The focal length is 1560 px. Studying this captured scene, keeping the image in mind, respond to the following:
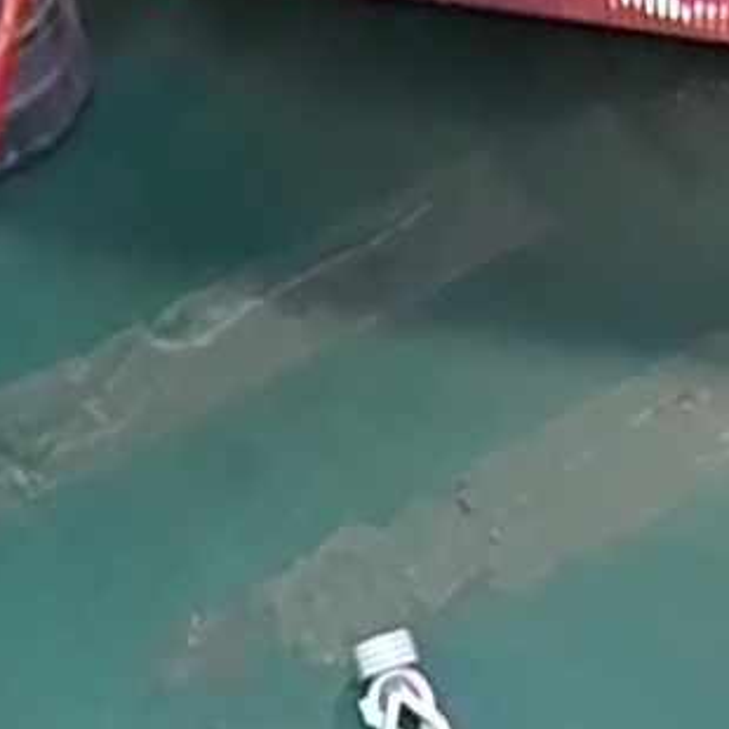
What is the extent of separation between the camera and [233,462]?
1.374 feet

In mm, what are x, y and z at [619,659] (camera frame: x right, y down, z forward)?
(60, 69, 367)

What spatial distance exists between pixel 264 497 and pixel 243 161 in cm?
15.5

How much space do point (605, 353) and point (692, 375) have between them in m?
0.026

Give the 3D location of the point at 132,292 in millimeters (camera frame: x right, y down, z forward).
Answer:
(-70, -22, 478)

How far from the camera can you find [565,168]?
50.0 centimetres

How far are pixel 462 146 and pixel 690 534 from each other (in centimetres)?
17.4

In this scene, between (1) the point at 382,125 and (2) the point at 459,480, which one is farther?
(1) the point at 382,125

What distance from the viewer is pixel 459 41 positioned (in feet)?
1.818

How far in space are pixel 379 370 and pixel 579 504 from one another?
71 mm

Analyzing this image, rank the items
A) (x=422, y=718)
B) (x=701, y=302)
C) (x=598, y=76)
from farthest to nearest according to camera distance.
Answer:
(x=598, y=76), (x=701, y=302), (x=422, y=718)

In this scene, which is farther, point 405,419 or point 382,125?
point 382,125

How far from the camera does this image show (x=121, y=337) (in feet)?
1.504

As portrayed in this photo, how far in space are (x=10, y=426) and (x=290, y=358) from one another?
79 mm

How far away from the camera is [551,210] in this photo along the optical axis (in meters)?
0.486

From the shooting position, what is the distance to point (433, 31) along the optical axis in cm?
56.0

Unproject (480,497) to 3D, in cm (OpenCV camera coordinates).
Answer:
(3.0, 3.4, 40.6)

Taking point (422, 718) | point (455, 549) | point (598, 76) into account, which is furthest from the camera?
point (598, 76)

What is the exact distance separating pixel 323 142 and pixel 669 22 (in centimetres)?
12.4

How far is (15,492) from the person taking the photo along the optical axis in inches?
16.56

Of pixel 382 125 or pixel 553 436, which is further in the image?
pixel 382 125

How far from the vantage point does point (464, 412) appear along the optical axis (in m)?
0.426

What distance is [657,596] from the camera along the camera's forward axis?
37.9 cm
